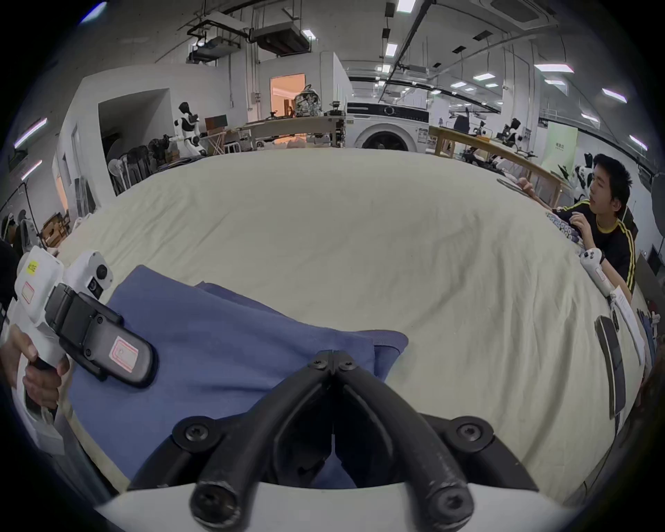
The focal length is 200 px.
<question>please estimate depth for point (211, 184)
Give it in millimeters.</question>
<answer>427</answer>
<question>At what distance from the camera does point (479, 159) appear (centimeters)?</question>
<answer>436.7</answer>
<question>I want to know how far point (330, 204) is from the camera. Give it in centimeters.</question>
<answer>29.9</answer>
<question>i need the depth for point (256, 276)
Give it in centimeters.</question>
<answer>18.5</answer>
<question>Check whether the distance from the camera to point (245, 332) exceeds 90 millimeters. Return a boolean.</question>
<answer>True</answer>
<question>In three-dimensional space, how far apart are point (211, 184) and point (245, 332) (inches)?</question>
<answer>17.4</answer>
